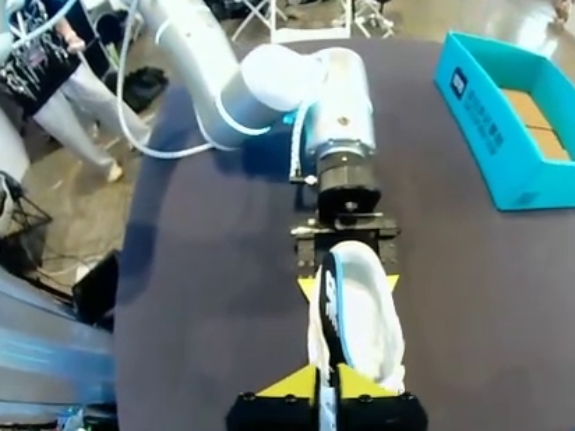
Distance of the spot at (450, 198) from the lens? 42.1 cm
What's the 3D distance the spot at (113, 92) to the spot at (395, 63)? 240.1 cm
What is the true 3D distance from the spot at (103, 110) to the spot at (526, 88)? 187.9 cm
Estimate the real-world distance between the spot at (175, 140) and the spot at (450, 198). 52.9 cm
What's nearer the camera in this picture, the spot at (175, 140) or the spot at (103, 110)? The spot at (175, 140)
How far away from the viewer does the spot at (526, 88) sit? 52.7 cm
